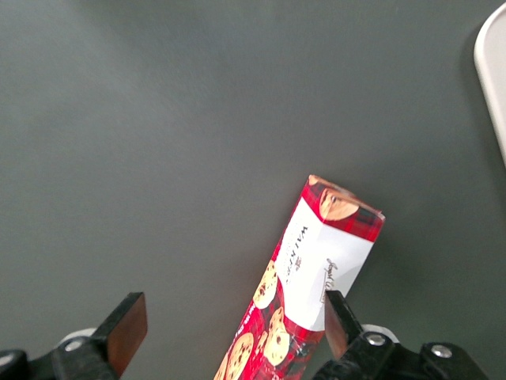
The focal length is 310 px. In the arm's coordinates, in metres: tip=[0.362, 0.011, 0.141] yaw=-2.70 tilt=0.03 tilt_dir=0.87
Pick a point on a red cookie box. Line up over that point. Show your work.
Red cookie box: at (304, 301)
Going straight down, the gripper lands at: (246, 224)
Gap right in the picture ≈ 0.045 m
Gap up in the picture ≈ -0.031 m
Picture right, in the arm's axes = (cos(yaw), sin(yaw)) = (cos(-2.70), sin(-2.70)) = (-0.904, -0.427)
Picture up, in the arm's axes = (-sin(yaw), cos(yaw)) = (0.427, -0.904)
Move = gap right × picture right + gap up × picture up = 0.045 × (-0.904, -0.427) + (-0.031) × (0.427, -0.904) = (-0.054, 0.009) m
New position = tip + move = (0.362, 0.011) + (-0.054, 0.009) = (0.308, 0.020) m
Length of the move = √((-0.054)² + 0.009²) = 0.055 m
Lined up before moving (within 0.02 m)? 0.055 ≥ 0.02, so no
